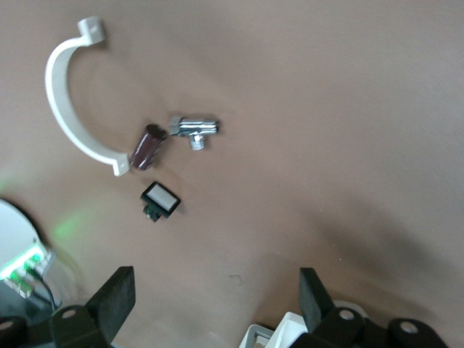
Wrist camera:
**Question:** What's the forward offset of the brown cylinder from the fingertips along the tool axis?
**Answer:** 194 mm.

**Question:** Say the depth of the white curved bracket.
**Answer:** 313 mm.

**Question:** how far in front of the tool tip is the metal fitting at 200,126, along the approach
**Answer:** 174 mm.

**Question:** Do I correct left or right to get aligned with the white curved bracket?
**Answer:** Left.

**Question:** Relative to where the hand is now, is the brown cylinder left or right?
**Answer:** Left.

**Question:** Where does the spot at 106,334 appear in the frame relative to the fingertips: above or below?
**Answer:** Below.

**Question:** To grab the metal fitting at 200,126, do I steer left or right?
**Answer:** Left.

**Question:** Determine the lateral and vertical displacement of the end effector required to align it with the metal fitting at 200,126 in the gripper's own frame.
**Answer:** Left: 30 mm, up: 106 mm.

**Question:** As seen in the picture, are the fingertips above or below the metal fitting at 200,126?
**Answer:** Below.

